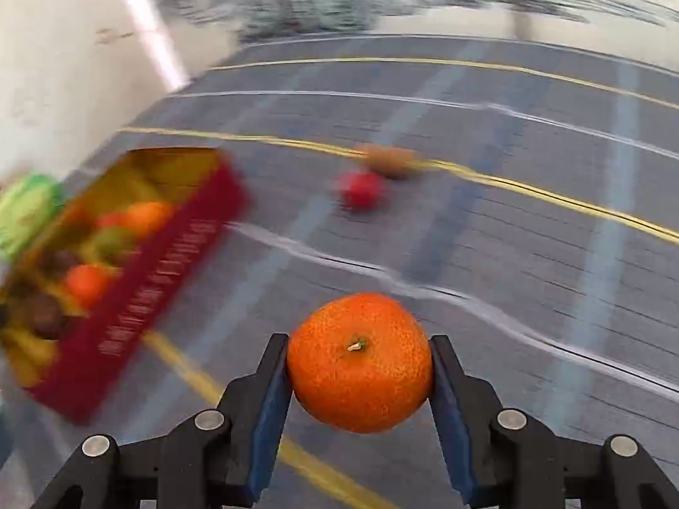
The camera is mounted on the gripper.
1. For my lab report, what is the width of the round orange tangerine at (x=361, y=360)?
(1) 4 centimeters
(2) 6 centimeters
1
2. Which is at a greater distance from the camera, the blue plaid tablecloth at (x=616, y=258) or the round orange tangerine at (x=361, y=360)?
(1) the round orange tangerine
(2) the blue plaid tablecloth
2
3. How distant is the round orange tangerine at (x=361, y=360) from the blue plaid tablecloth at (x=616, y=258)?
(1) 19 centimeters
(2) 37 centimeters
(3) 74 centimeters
1
